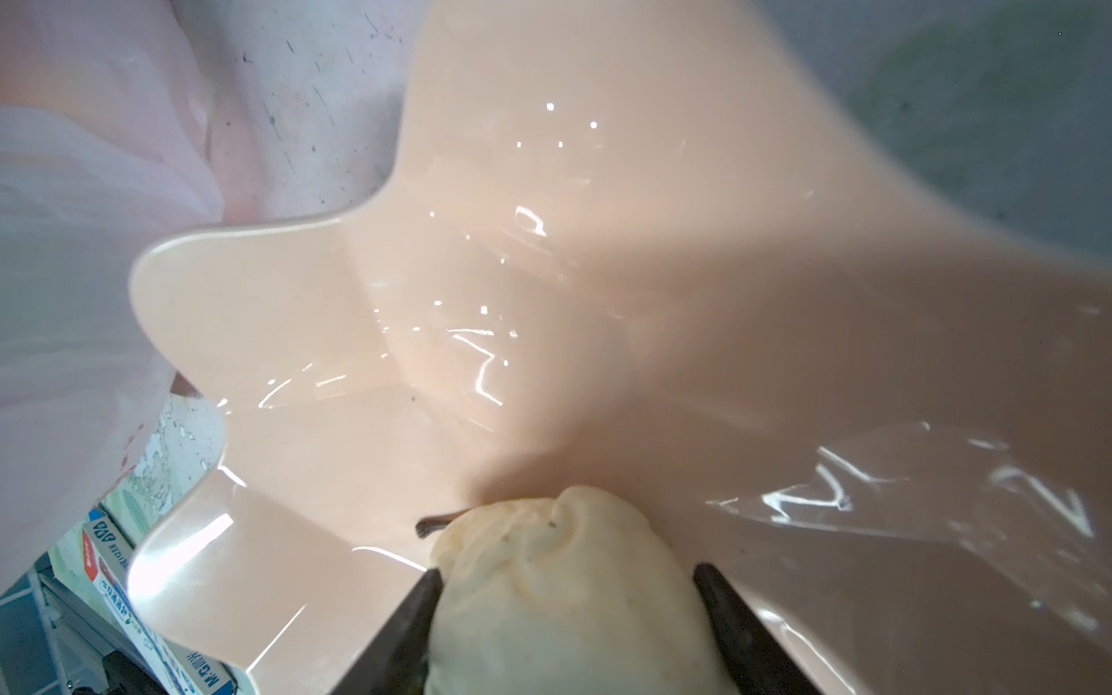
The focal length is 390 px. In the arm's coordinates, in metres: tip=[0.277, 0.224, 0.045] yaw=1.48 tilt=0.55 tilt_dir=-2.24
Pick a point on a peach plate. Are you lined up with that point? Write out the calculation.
Peach plate: at (596, 334)
Where the gripper would land: (608, 516)
Gap right in the image ≈ 0.005 m (as if seen from straight overhead; perspective puts the point's pixel left of the landing spot)
Gap up in the image ≈ 0.057 m
Image right, in the arm's axes = (cos(yaw), sin(yaw)) = (cos(1.48), sin(1.48)) = (0.091, 0.996)
Image up, in the arm's axes = (-sin(yaw), cos(yaw)) = (-0.996, 0.091)
Move = gap right × image right + gap up × image up = 0.005 × (0.091, 0.996) + 0.057 × (-0.996, 0.091) = (-0.056, 0.010) m
Goal = tip + move = (0.277, 0.224) + (-0.056, 0.010) = (0.221, 0.234) m
Length of the move = √((-0.056)² + 0.010²) = 0.057 m
Lined up (within 0.02 m)? 0.057 ≥ 0.02, so no
